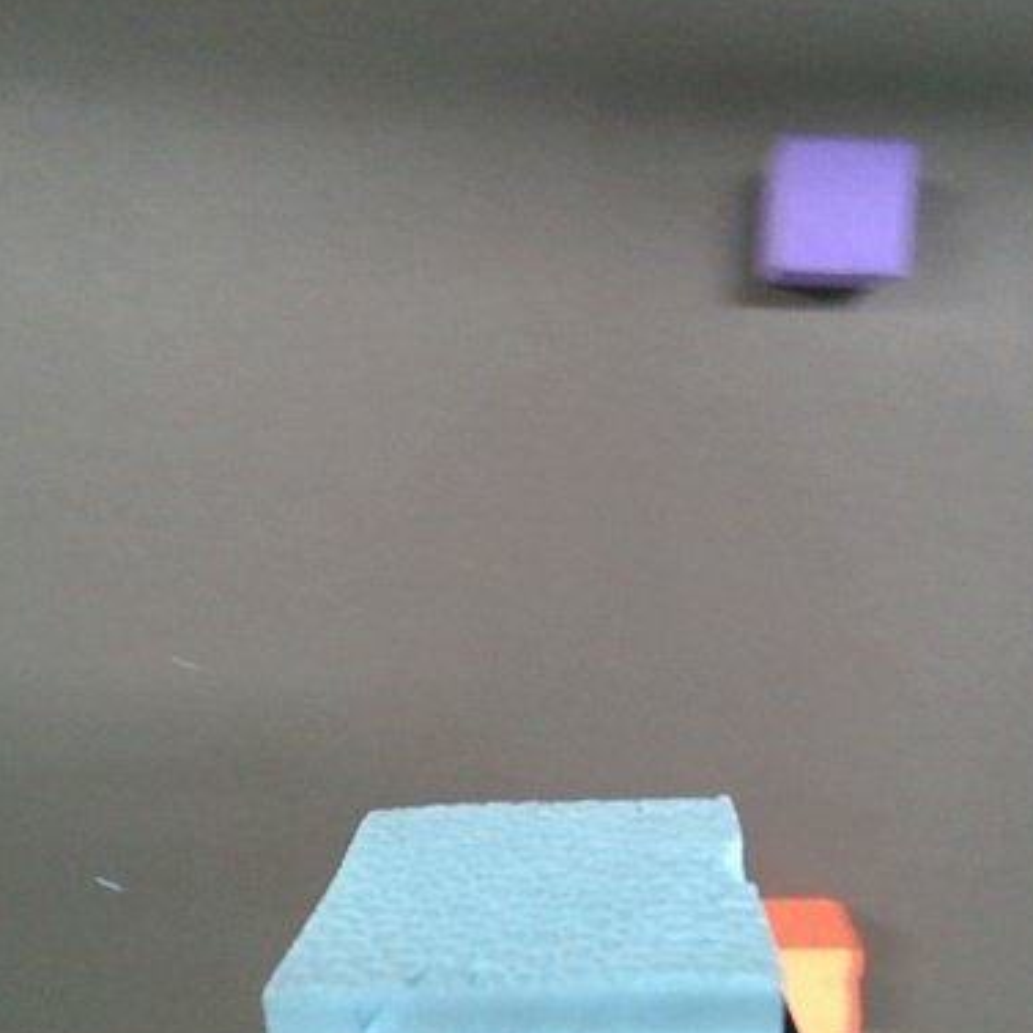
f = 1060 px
- Width of the purple block at (842,193) please.
- About 72 millimeters
- How far is the orange block at (812,930) from me, looking through this camera?
- About 605 millimeters
